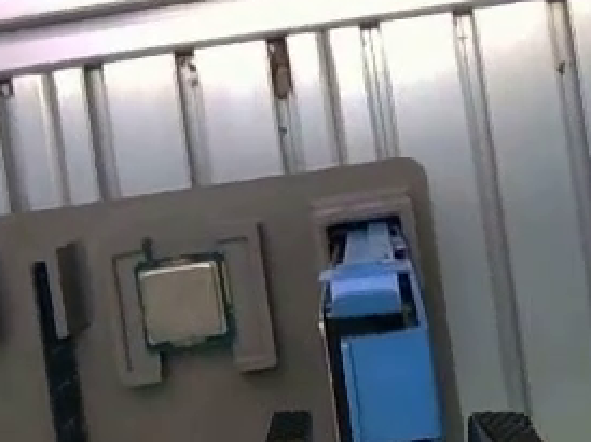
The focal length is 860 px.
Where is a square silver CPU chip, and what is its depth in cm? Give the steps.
Location: (182, 289)
Opposite edges: (178, 262), (188, 346)
Apparent size = sqrt((188 - 178)**2 + (346 - 262)**2) = 85 px
True size ~ 3.4 cm
Distance = focal length * true size / apparent size = 860 * 3.4 / 85 = 34.4 cm
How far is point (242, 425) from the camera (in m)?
0.355
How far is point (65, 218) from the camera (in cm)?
35.8
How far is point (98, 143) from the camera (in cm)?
36.8
